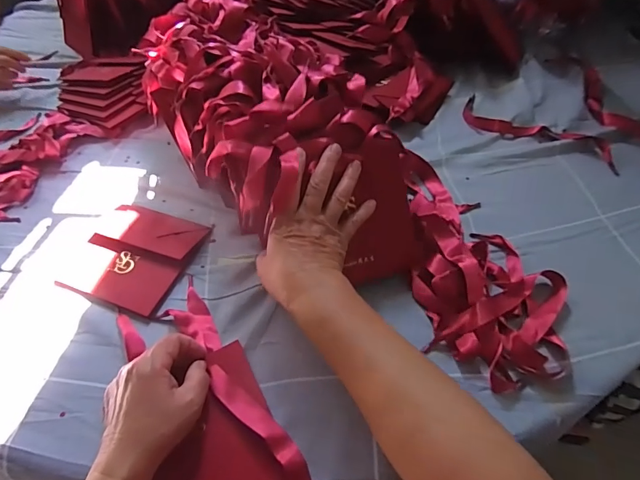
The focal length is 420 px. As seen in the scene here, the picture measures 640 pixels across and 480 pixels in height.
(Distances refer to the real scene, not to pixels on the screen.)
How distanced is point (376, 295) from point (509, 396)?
0.518 ft

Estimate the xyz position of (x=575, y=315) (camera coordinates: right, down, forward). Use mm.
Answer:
(269, 80, 460)

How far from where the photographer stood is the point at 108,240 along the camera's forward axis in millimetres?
502

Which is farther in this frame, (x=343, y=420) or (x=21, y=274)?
(x=21, y=274)

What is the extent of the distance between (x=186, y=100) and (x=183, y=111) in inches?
0.54

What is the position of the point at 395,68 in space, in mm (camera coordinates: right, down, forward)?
(125, -290, 713)

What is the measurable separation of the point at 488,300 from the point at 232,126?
31.6 centimetres

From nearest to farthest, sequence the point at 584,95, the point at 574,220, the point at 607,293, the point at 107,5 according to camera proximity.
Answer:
the point at 607,293
the point at 574,220
the point at 584,95
the point at 107,5

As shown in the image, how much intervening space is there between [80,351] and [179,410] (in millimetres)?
171

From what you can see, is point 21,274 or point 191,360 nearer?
point 191,360

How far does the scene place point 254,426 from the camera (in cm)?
35.0

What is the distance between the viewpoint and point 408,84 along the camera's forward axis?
2.202 ft

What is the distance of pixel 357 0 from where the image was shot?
0.830 metres

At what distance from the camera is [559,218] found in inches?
21.62

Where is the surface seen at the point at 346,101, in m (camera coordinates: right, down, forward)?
(0.028, -0.154, 0.462)

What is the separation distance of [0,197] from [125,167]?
0.171m

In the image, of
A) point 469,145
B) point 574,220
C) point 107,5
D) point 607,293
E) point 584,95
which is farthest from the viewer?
point 107,5

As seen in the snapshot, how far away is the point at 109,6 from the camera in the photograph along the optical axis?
794mm

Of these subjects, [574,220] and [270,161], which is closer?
[270,161]

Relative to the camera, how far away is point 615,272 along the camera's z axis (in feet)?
1.618

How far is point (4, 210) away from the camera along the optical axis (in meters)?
0.546

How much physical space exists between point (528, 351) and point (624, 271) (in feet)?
0.603

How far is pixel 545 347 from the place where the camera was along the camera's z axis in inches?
16.88
